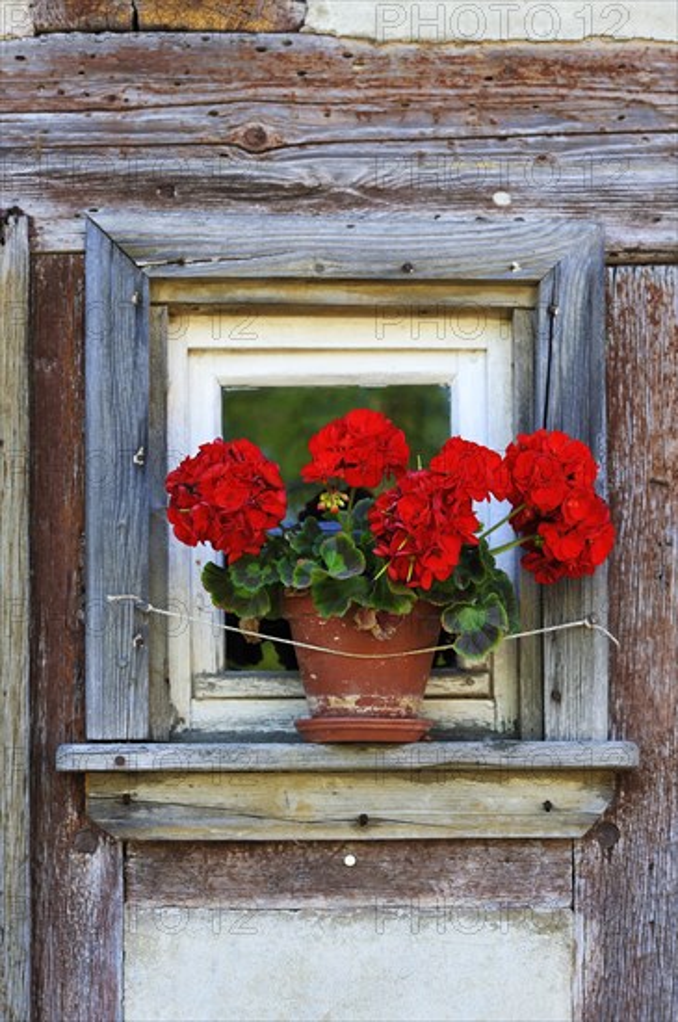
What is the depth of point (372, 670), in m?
3.43
